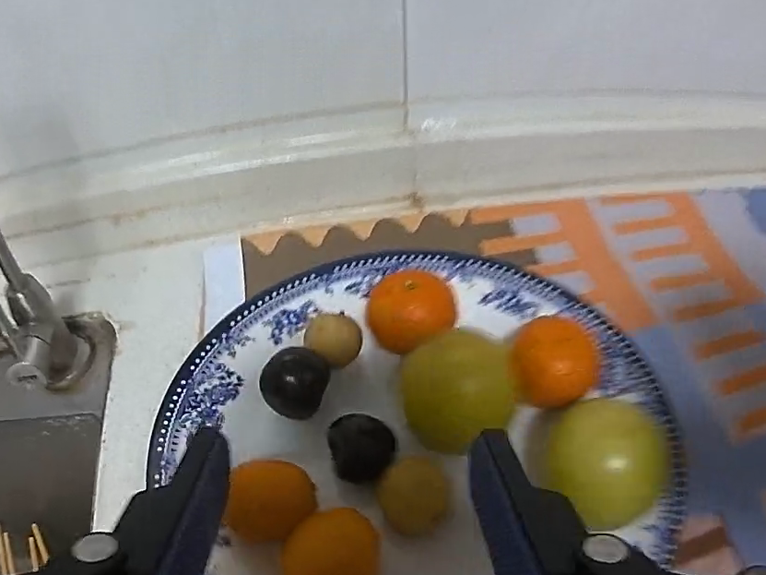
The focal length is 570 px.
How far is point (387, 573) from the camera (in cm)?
18.4
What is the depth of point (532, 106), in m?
0.327
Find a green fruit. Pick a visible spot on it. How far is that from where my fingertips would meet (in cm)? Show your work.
Where the fingertips would meet: at (347, 444), depth ≈ 13.1 cm
Green fruit: at (455, 379), depth ≈ 19.8 cm
Ahead = object depth - fingertip depth = 19.8 - 13.1 = 6.7 cm
Right of the fingertips ≈ 3.8 cm
Down from the fingertips ≈ -0.5 cm
Straight-line distance = √(ahead² + right² + down²) = √(6.7² + 3.8² + (-0.5)²) = 7.7 cm
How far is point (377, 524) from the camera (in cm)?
19.9
